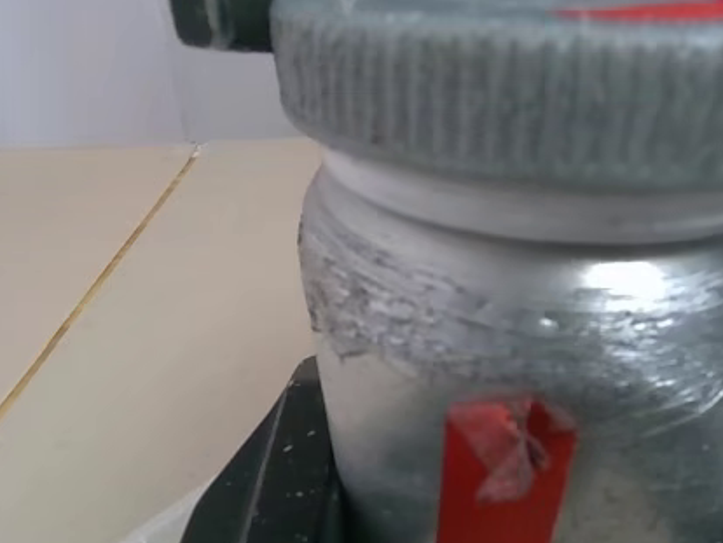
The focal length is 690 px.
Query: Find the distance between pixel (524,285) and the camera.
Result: 5.1 centimetres
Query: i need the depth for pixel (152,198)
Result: 54.0 centimetres
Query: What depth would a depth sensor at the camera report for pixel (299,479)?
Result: 6.4 centimetres
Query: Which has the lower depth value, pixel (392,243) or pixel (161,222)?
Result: pixel (392,243)
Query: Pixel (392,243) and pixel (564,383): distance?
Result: 1.7 centimetres
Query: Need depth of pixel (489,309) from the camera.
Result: 5.2 centimetres
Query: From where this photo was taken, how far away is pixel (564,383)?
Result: 5.1 centimetres
